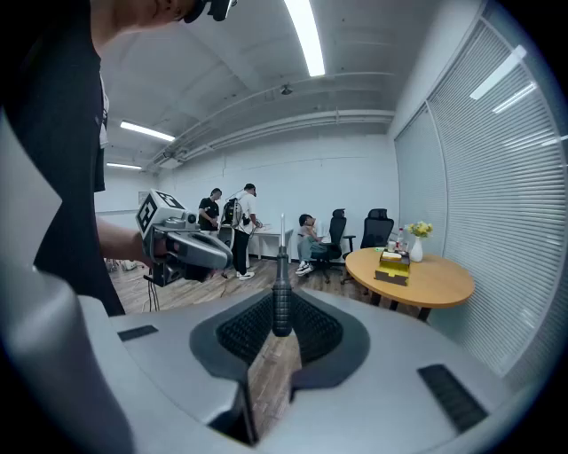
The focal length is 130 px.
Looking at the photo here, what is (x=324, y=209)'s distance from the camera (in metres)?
2.525

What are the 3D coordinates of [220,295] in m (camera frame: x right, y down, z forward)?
(-0.892, 0.985, 1.622)

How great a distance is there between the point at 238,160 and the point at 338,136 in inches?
94.36

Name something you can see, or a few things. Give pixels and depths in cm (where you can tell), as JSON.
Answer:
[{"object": "small box", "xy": [391, 266], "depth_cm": 75.9}, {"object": "dark-handled screwdriver", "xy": [281, 297]}]

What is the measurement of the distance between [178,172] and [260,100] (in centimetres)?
379.3

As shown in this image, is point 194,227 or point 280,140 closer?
point 194,227

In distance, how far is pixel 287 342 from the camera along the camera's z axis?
972 mm

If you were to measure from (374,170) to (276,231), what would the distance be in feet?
7.184

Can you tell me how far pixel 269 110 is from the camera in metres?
2.354

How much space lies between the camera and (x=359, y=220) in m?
2.315

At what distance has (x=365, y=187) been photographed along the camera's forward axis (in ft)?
7.333

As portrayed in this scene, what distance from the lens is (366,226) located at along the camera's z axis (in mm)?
2022

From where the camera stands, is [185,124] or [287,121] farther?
[185,124]

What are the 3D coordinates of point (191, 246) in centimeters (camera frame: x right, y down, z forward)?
(-12.0, 2.9, 15.0)

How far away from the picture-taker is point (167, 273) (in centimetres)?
16.0

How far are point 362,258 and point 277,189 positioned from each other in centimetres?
223.1

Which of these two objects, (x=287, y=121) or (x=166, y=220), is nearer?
(x=166, y=220)

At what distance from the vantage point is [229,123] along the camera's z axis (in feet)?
9.008
